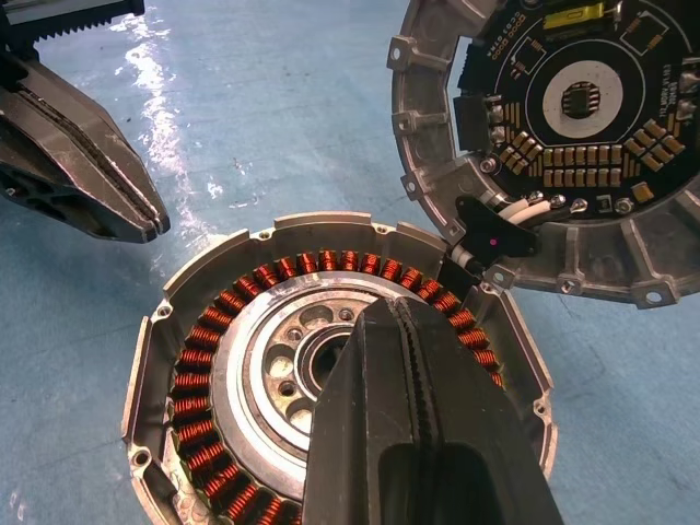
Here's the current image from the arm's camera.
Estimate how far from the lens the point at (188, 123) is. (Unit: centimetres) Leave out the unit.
20.8
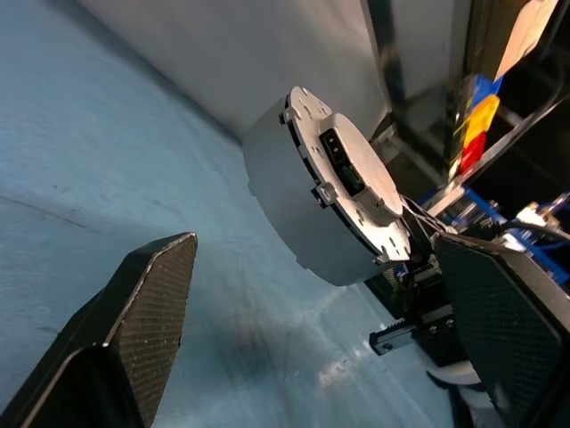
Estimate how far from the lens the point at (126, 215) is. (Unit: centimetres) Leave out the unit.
20.0
